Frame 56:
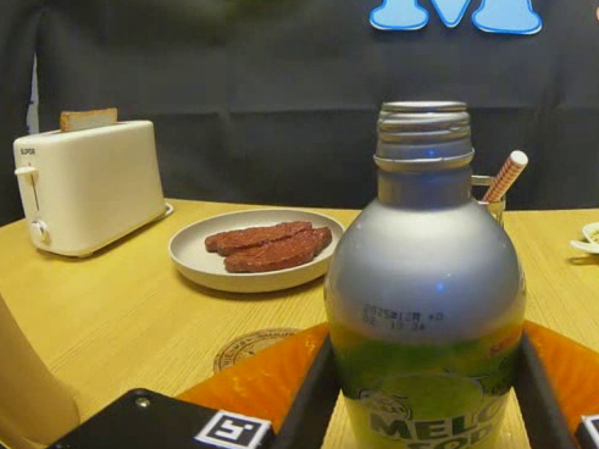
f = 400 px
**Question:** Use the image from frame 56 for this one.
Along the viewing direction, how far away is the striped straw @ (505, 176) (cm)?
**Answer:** 26.3

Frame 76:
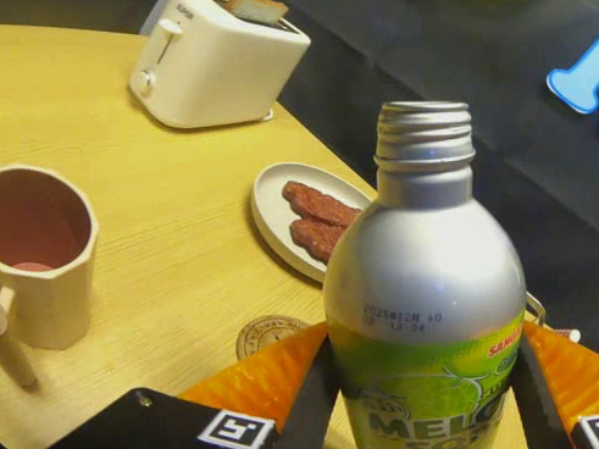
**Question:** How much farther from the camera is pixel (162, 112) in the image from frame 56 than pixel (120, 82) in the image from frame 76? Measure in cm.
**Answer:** 25.2

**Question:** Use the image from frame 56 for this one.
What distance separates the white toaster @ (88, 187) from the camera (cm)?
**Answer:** 44.0

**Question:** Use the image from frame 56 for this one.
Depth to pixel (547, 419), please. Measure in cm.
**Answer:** 7.7

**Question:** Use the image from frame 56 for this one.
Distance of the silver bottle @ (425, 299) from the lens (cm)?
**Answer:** 9.4

